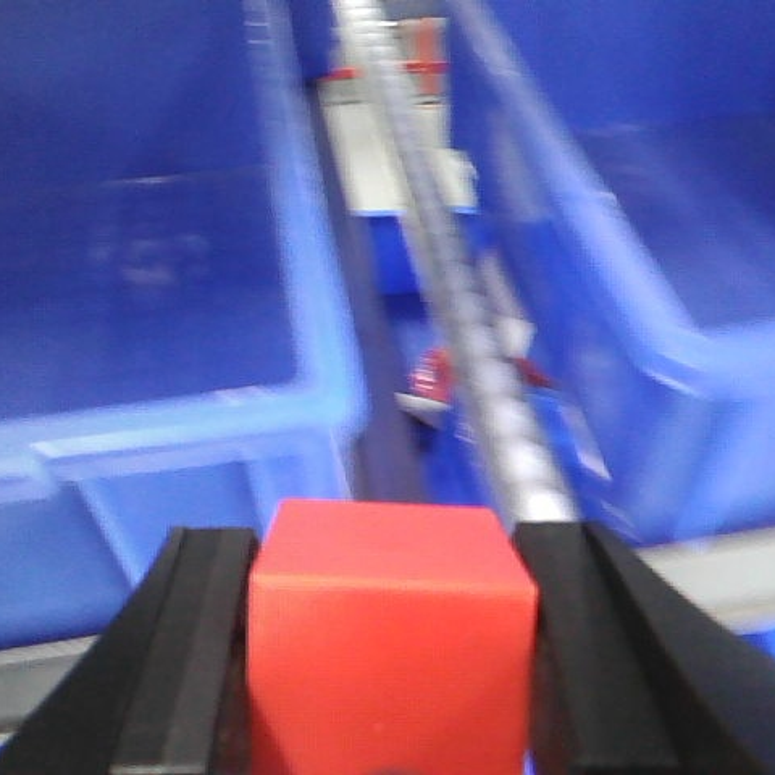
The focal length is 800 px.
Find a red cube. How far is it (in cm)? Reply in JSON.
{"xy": [393, 612], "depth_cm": 9.3}
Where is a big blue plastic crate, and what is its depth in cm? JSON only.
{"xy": [110, 351], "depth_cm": 57.6}
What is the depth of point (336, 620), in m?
0.093
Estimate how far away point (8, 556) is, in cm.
35.2
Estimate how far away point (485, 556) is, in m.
0.102
